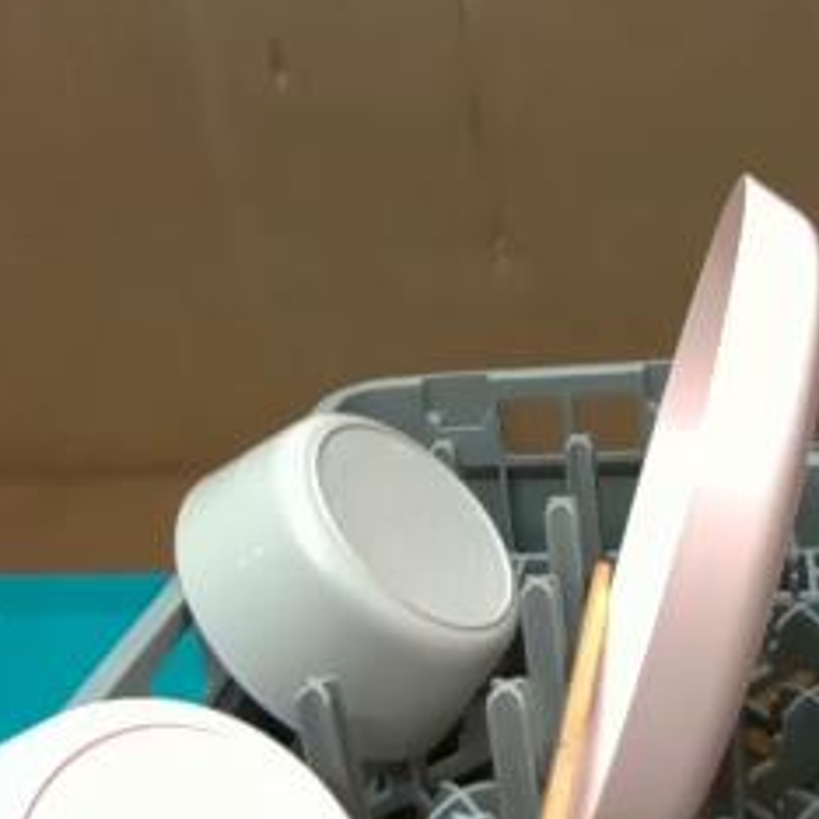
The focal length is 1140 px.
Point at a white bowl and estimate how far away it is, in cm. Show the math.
Position in the image: (341, 558)
Edges: (223, 471), (472, 691)
Size in the image = √((472 − 223)² + (691 − 471)²) = 332 px
Real size ≈ 10.3 cm
Depth = focal length × real size ÷ size in the image = 1140 × 10.3 ÷ 332 = 35.4 cm
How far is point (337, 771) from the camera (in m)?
0.309
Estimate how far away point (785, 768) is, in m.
0.361
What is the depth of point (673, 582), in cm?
20.2
